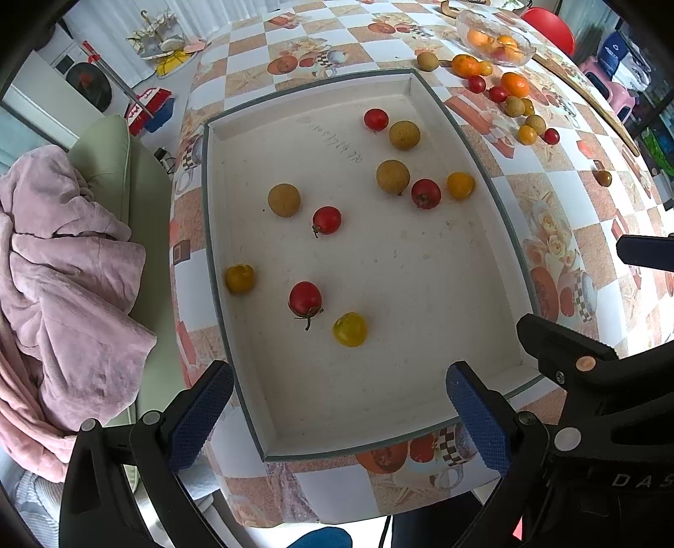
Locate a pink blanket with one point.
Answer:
[63,274]

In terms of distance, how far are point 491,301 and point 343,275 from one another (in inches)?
4.55

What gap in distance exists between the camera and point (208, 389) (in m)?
0.082

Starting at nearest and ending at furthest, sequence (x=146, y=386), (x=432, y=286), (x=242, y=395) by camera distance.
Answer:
(x=242, y=395) → (x=432, y=286) → (x=146, y=386)

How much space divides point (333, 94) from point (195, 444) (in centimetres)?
27.8

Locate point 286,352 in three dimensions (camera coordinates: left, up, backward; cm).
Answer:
(3.8, -4.7, -18.2)

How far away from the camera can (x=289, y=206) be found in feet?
0.592

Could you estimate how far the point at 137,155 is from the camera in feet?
1.640

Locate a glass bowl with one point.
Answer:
(495, 36)

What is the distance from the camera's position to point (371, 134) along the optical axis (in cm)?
20.2

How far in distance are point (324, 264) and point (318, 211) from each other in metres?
0.038

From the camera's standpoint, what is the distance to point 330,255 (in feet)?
0.618

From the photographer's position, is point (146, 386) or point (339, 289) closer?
point (339, 289)

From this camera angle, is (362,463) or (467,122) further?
(467,122)

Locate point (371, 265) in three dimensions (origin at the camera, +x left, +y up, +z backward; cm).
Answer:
(-2.3, 1.6, -18.5)

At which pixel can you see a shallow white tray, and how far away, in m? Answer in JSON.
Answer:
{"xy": [493, 212], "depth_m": 0.163}

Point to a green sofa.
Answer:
(110, 160)

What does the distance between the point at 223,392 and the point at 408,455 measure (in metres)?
0.151

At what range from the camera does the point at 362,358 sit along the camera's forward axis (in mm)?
177

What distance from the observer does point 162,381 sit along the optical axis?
47.0 centimetres

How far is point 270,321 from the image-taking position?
0.186 meters
